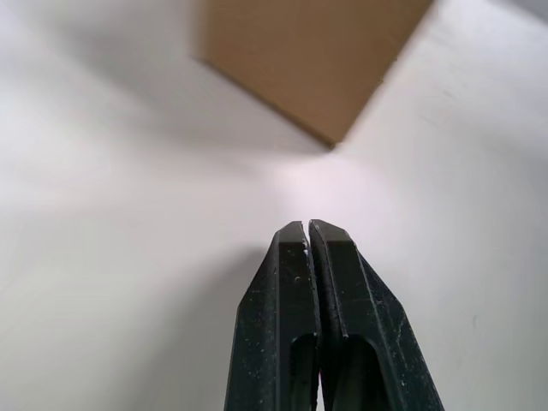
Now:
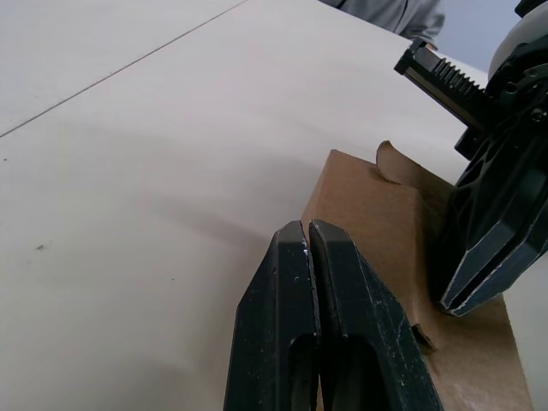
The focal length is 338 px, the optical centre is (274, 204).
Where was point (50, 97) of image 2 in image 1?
out of view
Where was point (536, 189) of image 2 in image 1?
out of view
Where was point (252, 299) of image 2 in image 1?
on the gripper
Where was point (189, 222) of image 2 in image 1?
out of view
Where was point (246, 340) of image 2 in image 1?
on the gripper
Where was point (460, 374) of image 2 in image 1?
out of view
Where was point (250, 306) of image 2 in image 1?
on the gripper
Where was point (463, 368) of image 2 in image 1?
out of view
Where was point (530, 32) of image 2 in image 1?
out of view
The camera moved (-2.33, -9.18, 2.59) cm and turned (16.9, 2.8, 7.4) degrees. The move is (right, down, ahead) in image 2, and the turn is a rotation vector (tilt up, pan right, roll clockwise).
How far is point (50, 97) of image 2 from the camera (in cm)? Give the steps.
Same point in image 1: out of view, so can't triangulate
Estimated depth ≈ 20.0 cm
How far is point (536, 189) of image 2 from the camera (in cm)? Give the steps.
Same point in image 1: out of view, so can't triangulate
Estimated depth ≈ 9.1 cm
